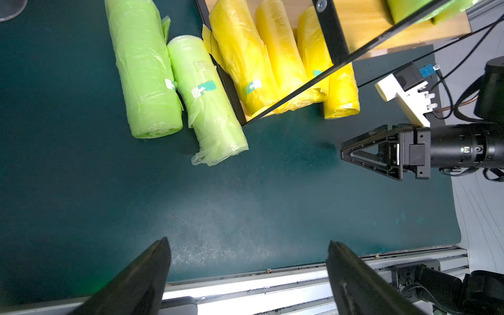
**Does the yellow roll near (x=272, y=20) lie on the left-hand or right-hand side of the gripper?**
right

**What lateral offset do the fingertips have to make up to be aligned with the label near (x=207, y=87) in cm? No need to be exact. Write numbers in words.**
five centimetres to the left

**Which vertical way does the arm shift, in its camera's picture, to aim straight at the label near (x=207, y=87)?**
up

**Sideways adjustment for the green roll near (x=212, y=119) in cm? No need to be exact. Write numbers in words.**
four centimetres to the left

**30 centimetres forward along the gripper axis — would that still leave it short of the green roll near (x=212, y=119)? (Y/N)**
N

**How far is the label near (x=207, y=87) beyond where the jaws currently end, along the gripper axis in cm? No need to be exact. Write numbers in words.**
fifteen centimetres

